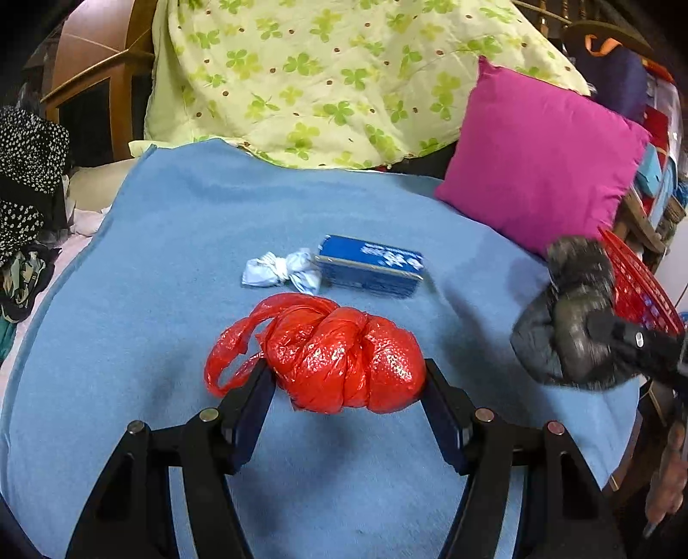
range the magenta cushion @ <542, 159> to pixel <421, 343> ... 39.6cm
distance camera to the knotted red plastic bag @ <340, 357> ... 9.6cm
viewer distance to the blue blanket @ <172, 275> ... 25.8cm
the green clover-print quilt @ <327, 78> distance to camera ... 66.7cm
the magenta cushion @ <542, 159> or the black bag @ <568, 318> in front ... the black bag
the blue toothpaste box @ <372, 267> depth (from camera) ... 21.8cm
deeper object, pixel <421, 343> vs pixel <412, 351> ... pixel <421, 343>
